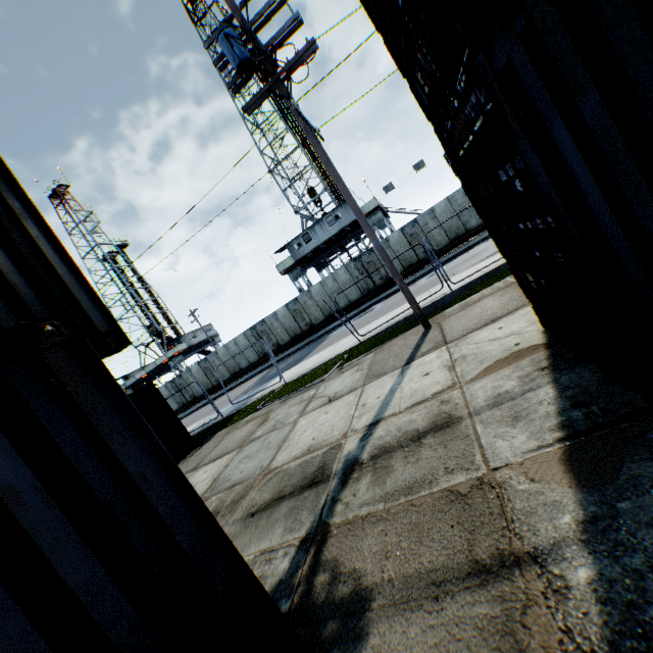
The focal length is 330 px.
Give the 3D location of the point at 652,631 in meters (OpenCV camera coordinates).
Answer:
(1.59, 1.48, 1.59)

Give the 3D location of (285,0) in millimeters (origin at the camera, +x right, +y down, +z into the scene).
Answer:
(-958, -7555, 7566)

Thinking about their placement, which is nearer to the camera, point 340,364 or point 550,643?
point 550,643

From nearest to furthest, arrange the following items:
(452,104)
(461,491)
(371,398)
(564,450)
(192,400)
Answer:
(564,450) → (461,491) → (452,104) → (371,398) → (192,400)

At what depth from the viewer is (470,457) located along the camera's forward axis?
11.1 feet

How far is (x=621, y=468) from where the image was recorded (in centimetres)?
238

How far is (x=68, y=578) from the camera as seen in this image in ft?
4.97

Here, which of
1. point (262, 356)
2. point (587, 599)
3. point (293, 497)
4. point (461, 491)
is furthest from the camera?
point (262, 356)

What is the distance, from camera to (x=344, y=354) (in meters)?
11.8

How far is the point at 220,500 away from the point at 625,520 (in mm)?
6119

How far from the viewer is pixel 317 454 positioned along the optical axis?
5.61 metres

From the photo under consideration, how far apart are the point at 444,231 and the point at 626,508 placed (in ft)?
76.7

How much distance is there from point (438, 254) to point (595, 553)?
2348 cm

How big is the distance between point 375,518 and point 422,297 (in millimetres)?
11098

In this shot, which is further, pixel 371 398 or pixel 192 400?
pixel 192 400

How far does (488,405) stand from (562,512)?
5.77 ft

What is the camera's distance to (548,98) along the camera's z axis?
1.77 m

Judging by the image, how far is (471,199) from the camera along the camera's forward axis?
479 cm

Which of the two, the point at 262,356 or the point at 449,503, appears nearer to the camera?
the point at 449,503

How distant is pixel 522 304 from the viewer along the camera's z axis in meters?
6.39

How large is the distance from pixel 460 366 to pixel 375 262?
796 inches

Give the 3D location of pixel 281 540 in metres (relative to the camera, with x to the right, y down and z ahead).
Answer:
(-0.56, 2.62, 4.00)

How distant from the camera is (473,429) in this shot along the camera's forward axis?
3785mm
